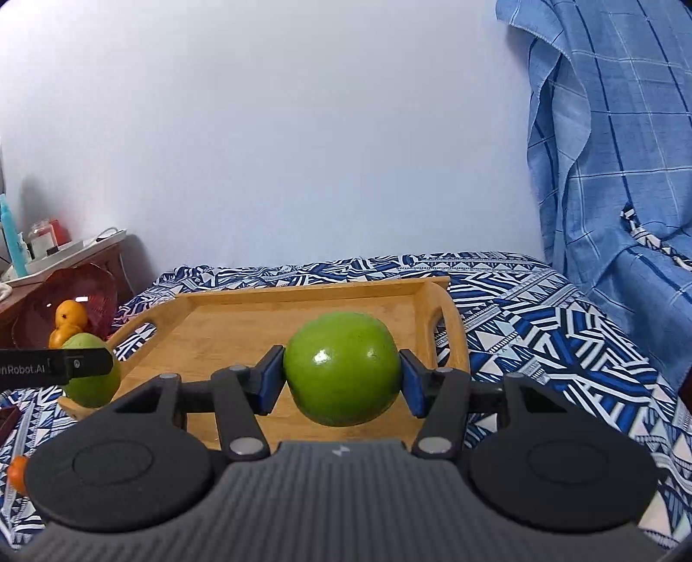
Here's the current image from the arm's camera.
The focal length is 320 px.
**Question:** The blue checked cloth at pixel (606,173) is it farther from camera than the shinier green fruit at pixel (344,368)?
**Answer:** Yes

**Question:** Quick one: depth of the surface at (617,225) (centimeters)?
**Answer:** In this image, the depth of the surface at (617,225) is roughly 38.0 cm.

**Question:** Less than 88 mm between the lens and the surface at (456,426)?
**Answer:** Yes

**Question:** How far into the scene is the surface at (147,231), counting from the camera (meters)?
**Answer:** The camera is separated from the surface at (147,231) by 0.701 m.

